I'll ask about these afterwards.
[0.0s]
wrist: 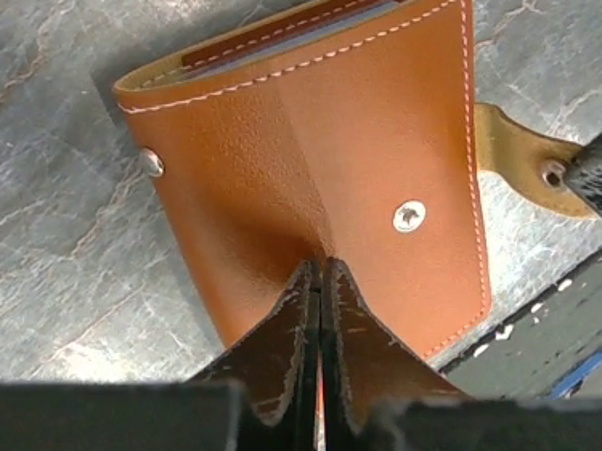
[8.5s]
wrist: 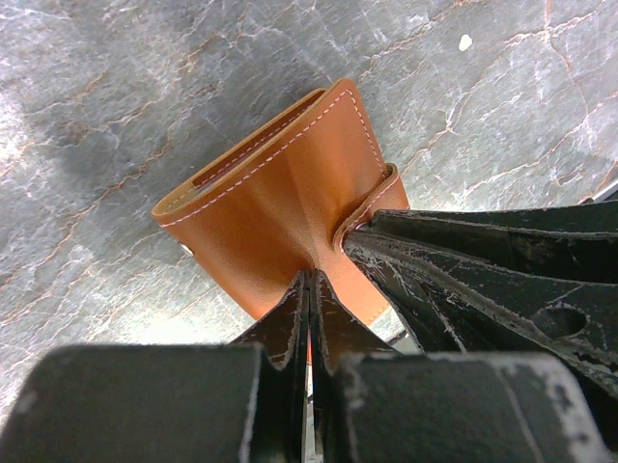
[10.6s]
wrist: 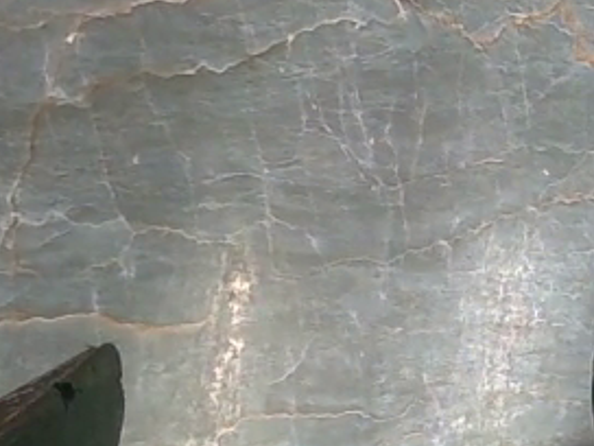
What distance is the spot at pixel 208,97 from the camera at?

10.1in.

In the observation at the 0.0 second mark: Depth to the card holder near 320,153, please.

5.2in.

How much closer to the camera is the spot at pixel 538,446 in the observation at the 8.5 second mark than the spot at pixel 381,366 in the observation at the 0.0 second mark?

2.3in.

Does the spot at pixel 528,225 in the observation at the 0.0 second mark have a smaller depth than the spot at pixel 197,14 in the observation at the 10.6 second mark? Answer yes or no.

Yes.

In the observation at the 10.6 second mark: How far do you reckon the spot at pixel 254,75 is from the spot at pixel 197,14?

0.9in.

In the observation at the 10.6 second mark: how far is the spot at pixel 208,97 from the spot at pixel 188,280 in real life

2.1in.

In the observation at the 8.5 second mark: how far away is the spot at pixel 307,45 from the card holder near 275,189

2.0in.

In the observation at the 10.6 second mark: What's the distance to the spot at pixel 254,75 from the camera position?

10.2in.

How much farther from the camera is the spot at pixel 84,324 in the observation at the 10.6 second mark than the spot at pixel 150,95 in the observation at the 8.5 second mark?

5.5in.

